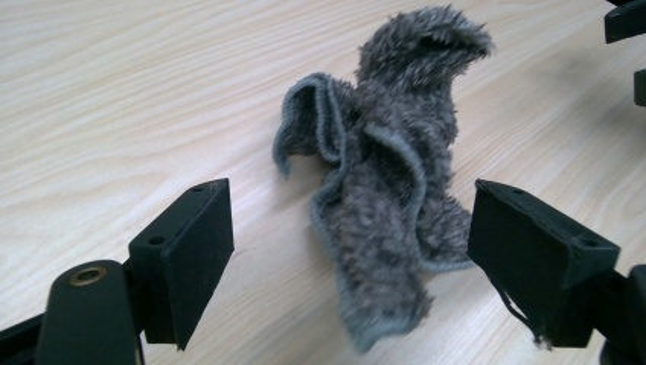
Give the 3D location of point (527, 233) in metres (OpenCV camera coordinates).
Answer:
(0.048, 0.012, 0.077)

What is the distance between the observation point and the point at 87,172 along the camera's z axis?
0.17m

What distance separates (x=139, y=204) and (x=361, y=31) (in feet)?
0.70

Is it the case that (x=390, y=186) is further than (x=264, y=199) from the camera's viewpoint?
No

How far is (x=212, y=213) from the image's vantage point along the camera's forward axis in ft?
0.29

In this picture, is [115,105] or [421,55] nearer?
[421,55]

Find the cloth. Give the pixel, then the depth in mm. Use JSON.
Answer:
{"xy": [386, 189], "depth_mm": 144}

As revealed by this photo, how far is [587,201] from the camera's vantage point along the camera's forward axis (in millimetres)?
207

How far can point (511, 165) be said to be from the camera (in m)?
0.21

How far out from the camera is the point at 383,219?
0.444ft

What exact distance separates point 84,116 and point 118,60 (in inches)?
1.99

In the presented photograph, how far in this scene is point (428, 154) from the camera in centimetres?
14.4

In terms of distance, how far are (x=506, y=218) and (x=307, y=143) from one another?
11.7 cm

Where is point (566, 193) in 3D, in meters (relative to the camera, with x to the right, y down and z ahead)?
(0.154, 0.007, 0.207)

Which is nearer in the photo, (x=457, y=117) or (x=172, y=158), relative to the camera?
(x=172, y=158)

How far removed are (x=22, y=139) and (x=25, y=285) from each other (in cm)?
8.3

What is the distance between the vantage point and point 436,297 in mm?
158

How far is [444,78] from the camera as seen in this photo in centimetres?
14.5
